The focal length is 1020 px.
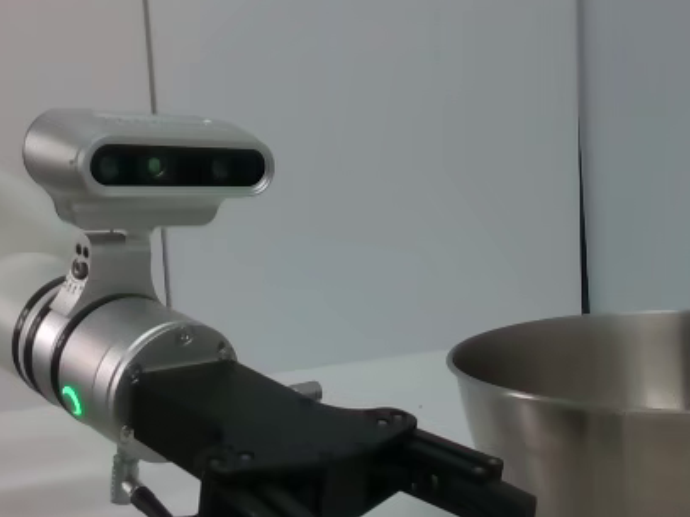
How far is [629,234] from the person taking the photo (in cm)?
94.5

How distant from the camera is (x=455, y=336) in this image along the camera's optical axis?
3.128ft

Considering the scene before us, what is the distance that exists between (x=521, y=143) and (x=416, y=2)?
0.17 m

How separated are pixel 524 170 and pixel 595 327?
43.6 centimetres

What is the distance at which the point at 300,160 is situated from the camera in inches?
34.57

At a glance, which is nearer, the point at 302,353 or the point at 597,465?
the point at 597,465

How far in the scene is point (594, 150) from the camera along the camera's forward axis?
0.98 meters

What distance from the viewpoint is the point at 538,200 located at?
0.97 meters

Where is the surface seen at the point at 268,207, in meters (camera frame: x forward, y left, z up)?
(0.873, 0.064, 0.043)

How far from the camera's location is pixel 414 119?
2.991 feet

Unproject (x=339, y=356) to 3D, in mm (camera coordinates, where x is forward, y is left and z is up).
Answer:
(914, 4, -87)

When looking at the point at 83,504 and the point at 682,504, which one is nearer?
the point at 682,504

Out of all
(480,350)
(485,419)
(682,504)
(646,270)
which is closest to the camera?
(682,504)

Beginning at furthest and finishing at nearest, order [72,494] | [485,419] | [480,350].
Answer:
[72,494] → [480,350] → [485,419]

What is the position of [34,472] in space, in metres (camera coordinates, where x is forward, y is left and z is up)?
(0.644, 0.186, -0.129)

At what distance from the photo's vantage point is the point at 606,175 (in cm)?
96.6

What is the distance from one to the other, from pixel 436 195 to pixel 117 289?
1.777ft

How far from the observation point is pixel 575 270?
99.5 cm

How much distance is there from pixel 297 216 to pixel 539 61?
0.905ft

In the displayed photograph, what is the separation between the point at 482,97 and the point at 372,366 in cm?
26.6

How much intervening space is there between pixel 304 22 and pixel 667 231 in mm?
365

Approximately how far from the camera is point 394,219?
91.7cm

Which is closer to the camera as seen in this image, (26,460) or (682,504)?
(682,504)
